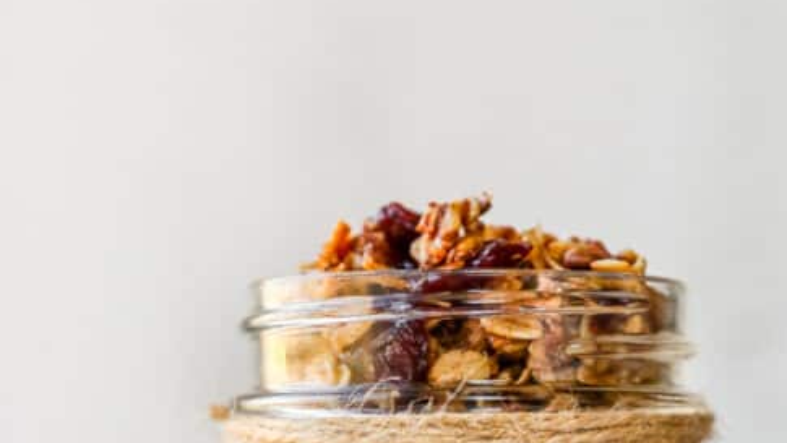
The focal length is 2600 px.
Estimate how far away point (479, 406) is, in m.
0.385
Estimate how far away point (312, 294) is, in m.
0.393
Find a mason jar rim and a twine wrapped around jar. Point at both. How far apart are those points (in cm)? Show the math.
Mason jar rim: at (450, 296), depth ≈ 38.1 cm
Twine wrapped around jar: at (468, 438), depth ≈ 37.9 cm
Offset in the image plane ≈ 2.1 cm
Depth offset = 38.1 - 37.9 = 0.2 cm
Straight-line distance = sqrt(offset in the image plane^2 + depth offset^2) = sqrt(2.1^2 + 0.2^2) = 2.1 cm
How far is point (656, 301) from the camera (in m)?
0.395
